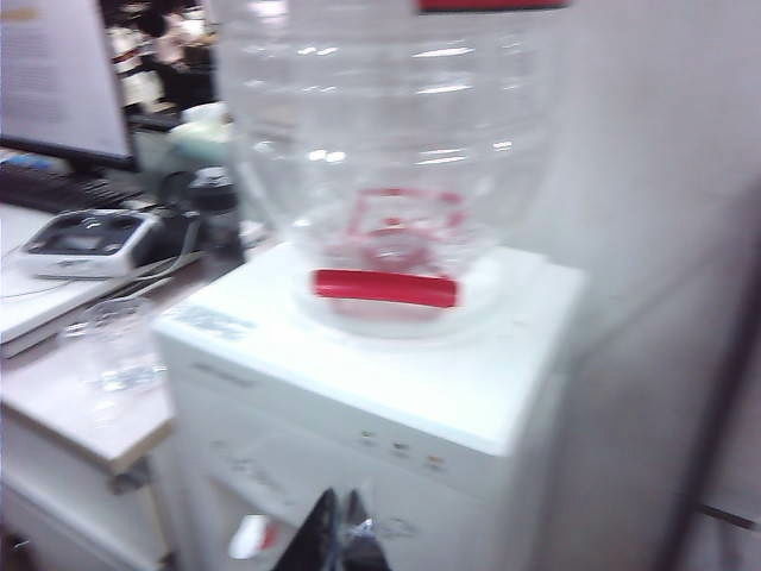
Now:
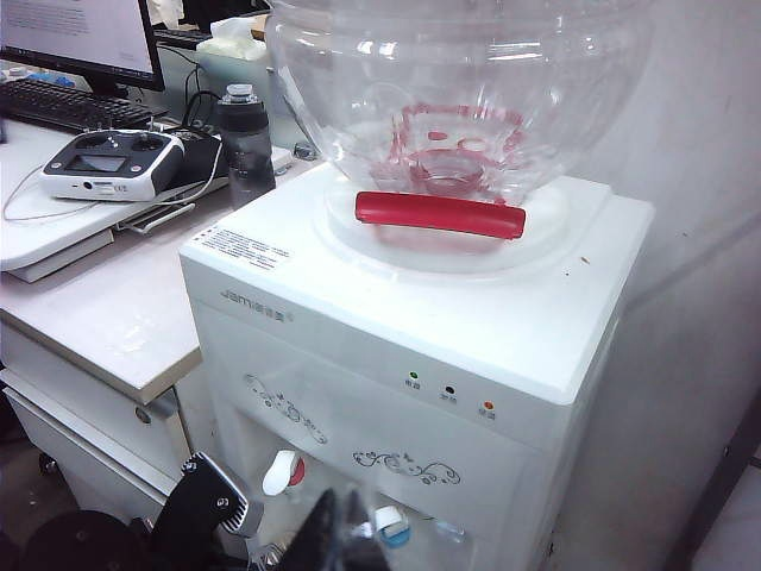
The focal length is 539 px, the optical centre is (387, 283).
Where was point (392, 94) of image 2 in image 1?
[340, 189]
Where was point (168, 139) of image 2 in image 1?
[142, 219]
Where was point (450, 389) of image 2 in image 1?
[400, 446]
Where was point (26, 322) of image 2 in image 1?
[2, 399]
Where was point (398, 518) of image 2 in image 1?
out of view
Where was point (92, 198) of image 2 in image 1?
[69, 275]
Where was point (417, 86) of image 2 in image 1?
[361, 183]
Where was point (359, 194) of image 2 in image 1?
[316, 271]
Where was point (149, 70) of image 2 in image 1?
[124, 153]
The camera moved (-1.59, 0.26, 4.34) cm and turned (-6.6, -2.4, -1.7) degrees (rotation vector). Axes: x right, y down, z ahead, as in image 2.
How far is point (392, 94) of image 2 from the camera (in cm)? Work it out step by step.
Same point in image 1: (340, 189)
Lens distortion: small
With the camera's turn undone = (340, 189) rotated by (6.6, 2.4, 1.7) degrees = (366, 123)
Parallax in y = 123 − 94 = 29 px
Pixels from centre = 123 − 283 = -160 px
Depth = (focal length × move down − pixels from centre × move ahead) ÷ parallax = (539 × 0.26 − (-160) × 4.34) ÷ 29 = (140.14 − (-694.4)) ÷ 29 = 834.54 ÷ 29 = 28.8 cm
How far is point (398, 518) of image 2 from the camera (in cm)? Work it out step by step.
Same point in image 1: out of view, so can't triangulate
Depth by eye ≈ 40.7 cm
